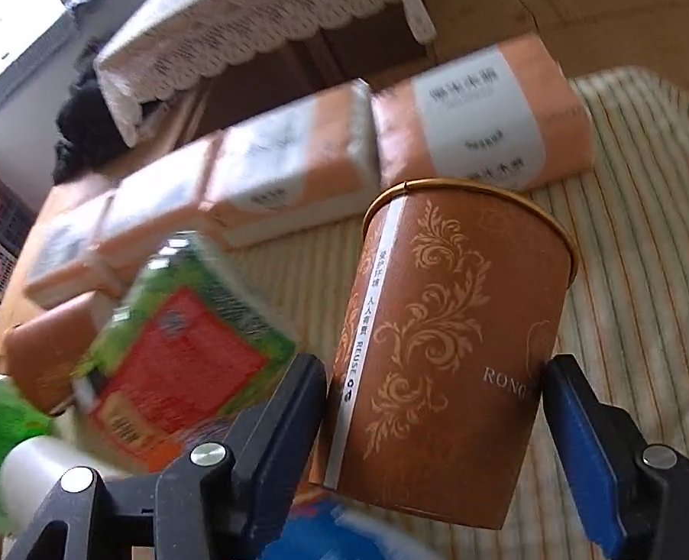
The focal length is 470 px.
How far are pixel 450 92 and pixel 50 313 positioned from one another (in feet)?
0.988

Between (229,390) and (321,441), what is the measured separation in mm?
105

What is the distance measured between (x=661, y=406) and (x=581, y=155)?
0.134 m

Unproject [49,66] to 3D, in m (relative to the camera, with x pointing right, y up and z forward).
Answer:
(-1.339, 0.863, 1.603)

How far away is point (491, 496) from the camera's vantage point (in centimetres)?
9.7

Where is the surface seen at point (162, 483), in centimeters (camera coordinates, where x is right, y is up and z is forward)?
(-3.2, -3.4, 7.0)

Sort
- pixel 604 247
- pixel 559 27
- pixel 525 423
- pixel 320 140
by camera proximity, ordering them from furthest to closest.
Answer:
pixel 559 27
pixel 320 140
pixel 604 247
pixel 525 423

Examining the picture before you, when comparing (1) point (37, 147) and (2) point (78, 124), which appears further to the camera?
(1) point (37, 147)

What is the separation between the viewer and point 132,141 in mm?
1053

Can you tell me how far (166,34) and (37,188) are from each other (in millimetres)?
1931

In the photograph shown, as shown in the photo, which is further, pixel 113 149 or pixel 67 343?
pixel 113 149

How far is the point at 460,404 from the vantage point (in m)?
0.098

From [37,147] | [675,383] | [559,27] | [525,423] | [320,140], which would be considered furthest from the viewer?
[37,147]

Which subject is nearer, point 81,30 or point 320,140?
point 320,140

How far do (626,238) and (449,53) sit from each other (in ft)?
2.793

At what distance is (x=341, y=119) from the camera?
276mm

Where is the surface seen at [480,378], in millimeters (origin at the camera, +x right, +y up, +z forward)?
(29, -22, 99)

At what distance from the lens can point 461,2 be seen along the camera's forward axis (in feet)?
3.308

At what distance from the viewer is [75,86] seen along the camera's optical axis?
4.055 ft

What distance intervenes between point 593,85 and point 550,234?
8.67 inches

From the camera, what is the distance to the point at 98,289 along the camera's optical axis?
1.087ft

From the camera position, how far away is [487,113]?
221 millimetres

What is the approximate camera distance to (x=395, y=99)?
265mm
